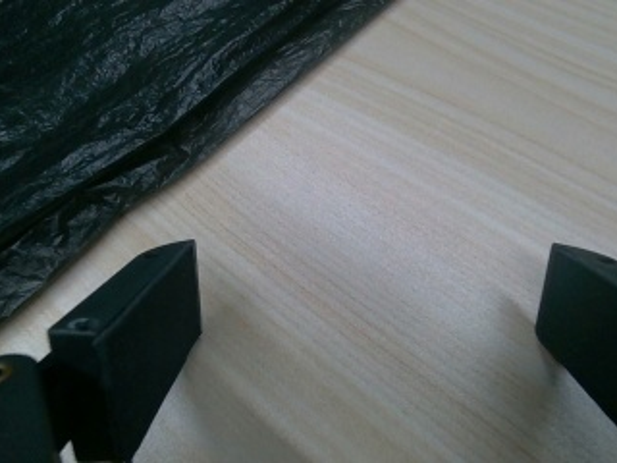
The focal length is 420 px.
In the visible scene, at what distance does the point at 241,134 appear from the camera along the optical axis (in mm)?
133

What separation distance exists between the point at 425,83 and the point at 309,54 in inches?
1.65

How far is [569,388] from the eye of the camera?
0.317 feet

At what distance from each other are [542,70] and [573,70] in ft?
0.035

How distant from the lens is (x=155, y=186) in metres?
0.124

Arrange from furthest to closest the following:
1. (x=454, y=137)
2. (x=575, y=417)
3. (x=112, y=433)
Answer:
1. (x=454, y=137)
2. (x=575, y=417)
3. (x=112, y=433)

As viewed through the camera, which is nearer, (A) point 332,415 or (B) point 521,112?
(A) point 332,415

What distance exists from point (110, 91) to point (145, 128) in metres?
0.021

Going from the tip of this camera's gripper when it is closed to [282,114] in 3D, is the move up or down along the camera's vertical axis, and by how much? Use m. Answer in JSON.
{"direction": "up", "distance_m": 0.044}

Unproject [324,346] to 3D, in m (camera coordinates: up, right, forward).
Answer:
(-0.028, 0.004, 0.104)

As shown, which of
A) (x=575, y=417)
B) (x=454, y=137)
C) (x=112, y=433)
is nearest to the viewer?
(x=112, y=433)

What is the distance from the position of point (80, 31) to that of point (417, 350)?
0.158 metres

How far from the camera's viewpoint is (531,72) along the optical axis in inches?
5.55

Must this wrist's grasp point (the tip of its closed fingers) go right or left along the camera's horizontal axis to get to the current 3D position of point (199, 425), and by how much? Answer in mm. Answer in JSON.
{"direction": "left", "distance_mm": 39}

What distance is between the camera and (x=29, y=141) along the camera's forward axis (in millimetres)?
128

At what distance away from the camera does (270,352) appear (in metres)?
0.104

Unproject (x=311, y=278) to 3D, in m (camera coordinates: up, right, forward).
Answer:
(-0.013, 0.001, 0.112)

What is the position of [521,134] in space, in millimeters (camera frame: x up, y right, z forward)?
(31, 67, 128)

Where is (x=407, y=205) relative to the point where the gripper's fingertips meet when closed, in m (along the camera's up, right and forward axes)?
(0.014, 0.015, 0.008)

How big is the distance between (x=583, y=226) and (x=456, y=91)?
5.9 centimetres

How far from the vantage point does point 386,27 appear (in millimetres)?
155

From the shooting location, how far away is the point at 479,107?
135mm

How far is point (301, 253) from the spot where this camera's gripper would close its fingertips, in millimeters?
16

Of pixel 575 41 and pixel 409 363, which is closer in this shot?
pixel 409 363

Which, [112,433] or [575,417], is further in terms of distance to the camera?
[575,417]

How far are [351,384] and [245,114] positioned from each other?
0.289ft

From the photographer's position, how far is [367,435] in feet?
0.311
